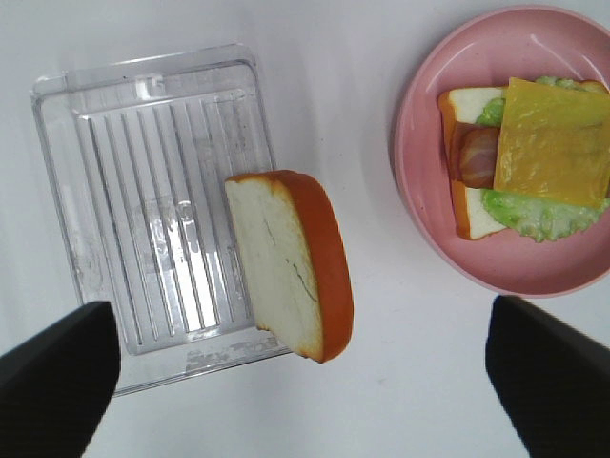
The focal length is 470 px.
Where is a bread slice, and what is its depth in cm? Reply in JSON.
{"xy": [284, 223], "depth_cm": 23.3}
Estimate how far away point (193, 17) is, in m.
0.33
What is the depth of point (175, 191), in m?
0.33
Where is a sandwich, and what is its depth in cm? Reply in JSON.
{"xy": [526, 142], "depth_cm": 33.3}
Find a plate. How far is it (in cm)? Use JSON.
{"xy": [524, 42], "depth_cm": 36.0}
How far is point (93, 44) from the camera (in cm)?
32.6
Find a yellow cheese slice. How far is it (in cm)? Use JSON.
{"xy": [554, 147], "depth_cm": 33.6}
